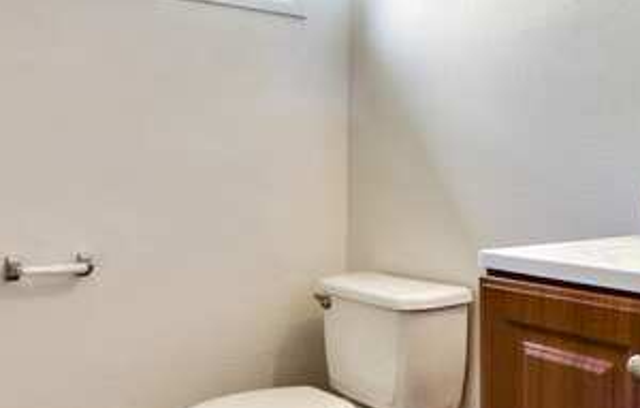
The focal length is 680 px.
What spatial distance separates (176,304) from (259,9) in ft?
3.03

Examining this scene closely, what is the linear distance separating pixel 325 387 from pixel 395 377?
0.62 meters

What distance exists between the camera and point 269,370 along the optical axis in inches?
86.9

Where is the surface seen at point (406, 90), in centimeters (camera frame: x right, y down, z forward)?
(26, -34, 201)

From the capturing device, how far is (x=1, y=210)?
6.00 ft

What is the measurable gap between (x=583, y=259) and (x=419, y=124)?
1037 millimetres

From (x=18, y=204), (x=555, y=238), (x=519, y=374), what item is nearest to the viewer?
(x=519, y=374)

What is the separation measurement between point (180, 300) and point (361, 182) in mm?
665

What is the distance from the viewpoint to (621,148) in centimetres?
137

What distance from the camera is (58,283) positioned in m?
1.91

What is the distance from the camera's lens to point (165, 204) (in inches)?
79.8

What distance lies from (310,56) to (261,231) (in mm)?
589

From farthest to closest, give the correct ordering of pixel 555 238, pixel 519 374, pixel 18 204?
pixel 18 204 > pixel 555 238 > pixel 519 374

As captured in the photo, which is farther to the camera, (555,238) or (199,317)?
(199,317)

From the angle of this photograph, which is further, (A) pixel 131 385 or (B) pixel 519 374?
(A) pixel 131 385

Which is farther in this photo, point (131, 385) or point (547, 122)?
point (131, 385)

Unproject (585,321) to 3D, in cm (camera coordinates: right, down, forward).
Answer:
(37, 16, 91)

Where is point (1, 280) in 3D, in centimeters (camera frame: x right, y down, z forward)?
(-79, 19, 184)

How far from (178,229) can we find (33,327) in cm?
44

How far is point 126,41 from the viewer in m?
1.95

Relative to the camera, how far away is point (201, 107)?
6.74 ft

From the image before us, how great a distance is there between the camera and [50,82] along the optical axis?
1.86 metres

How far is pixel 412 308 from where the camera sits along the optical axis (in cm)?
169
